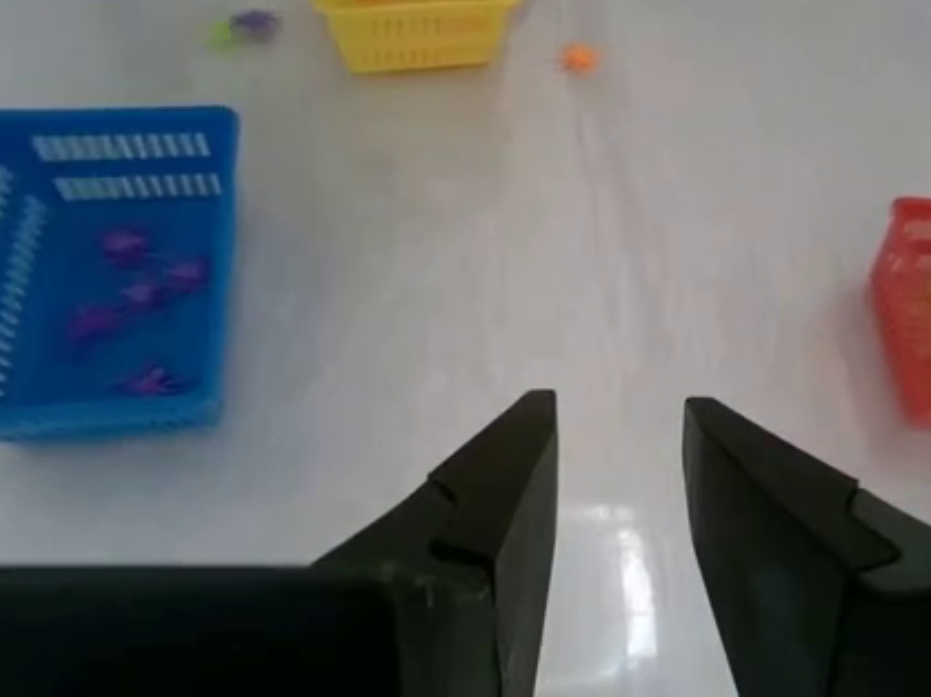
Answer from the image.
Advance the TCP 53 cm along its approach direction: would it remain short of the blue basket seen at <65, 265>?
(A) No (B) Yes
Answer: A
In which direction and by how much should the end effector translate sideways to align with the blue basket seen at <65, 265>?
(A) 25.1 cm to the left (B) 25.1 cm to the right
Answer: A
